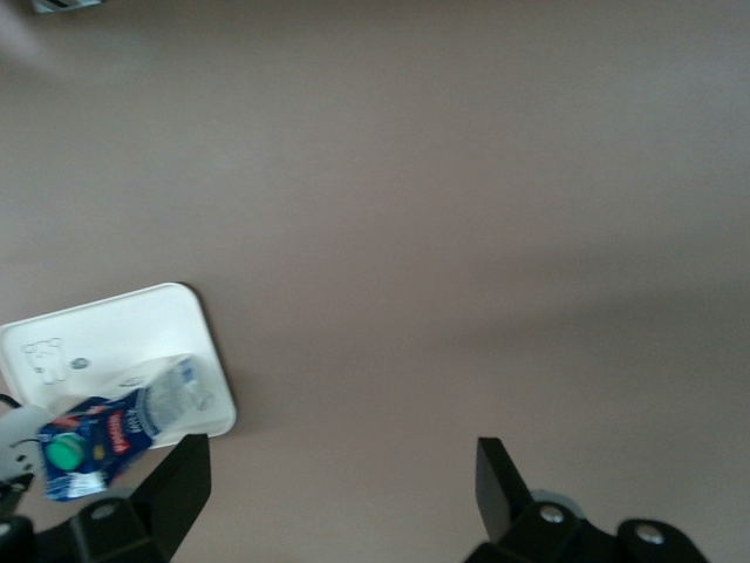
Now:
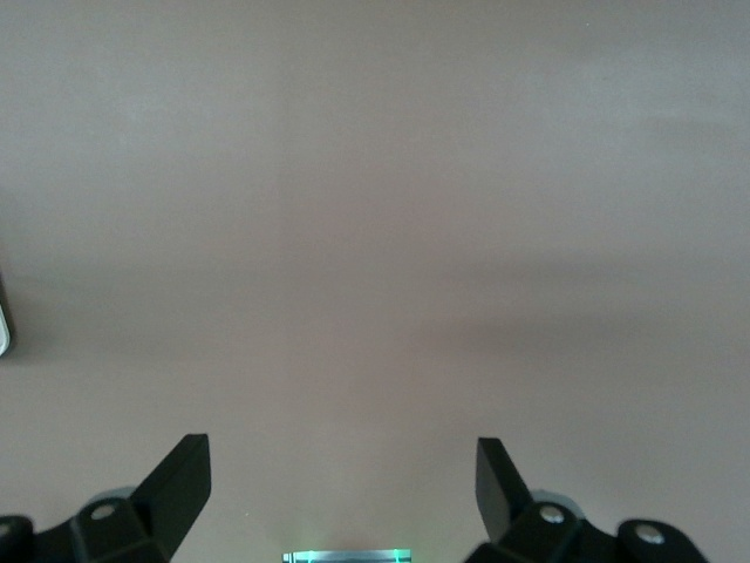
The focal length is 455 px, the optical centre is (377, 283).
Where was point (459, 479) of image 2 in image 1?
[696, 508]
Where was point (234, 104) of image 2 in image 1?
[420, 160]
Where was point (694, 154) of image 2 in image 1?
out of view
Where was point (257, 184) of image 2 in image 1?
[449, 232]
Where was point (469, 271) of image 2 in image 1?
[679, 283]
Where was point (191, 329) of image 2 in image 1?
[398, 382]
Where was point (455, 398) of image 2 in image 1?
[679, 419]
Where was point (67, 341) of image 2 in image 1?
[283, 409]
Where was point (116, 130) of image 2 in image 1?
[313, 206]
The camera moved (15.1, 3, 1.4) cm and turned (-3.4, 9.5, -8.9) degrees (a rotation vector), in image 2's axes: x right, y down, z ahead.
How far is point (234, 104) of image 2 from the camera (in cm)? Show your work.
Match in image 1: (420, 160)
Lens distortion: small
Without the rotation = (420, 160) rotated by (3.4, -9.5, 8.9) degrees = (366, 134)
Shift in x = 366 - 234 = 132 px
Pixels from centre = 366 - 377 = -11 px
Depth = (focal length * move right - pixels from centre * move ahead) / shift = (455 * 15.1 - (-11) * 1.4) / 132 = (6870.5 - (-15.4)) / 132 = 6885.9 / 132 = 52.2 cm
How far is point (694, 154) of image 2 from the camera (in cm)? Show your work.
Match in image 1: out of view, so can't triangulate
Depth: about 55.3 cm
